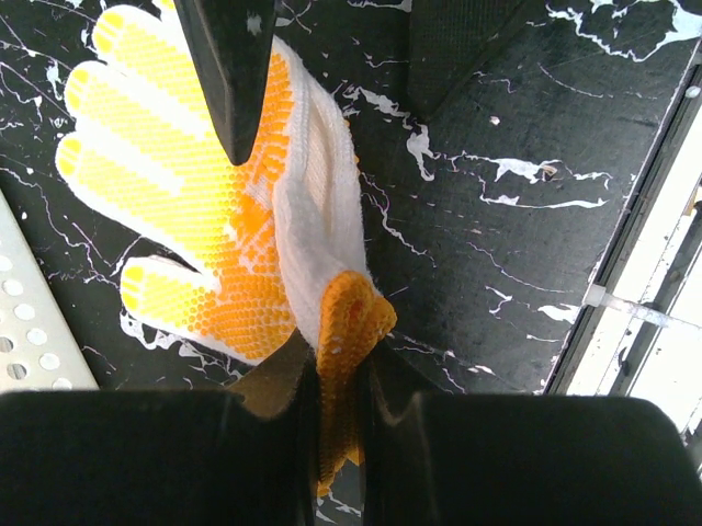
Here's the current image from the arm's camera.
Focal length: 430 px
* **farther from camera (point (122, 166) vs point (291, 126)):** Point (122, 166)
* **distance camera to point (548, 341):** 16.3 centimetres
* **point (489, 117) distance from lens:** 16.5 centimetres
* **point (522, 328) depth value:** 16.6 centimetres
* **viewer distance to point (155, 247):** 22.1 centimetres
* **point (291, 126) → point (122, 166) length:** 10.3 centimetres
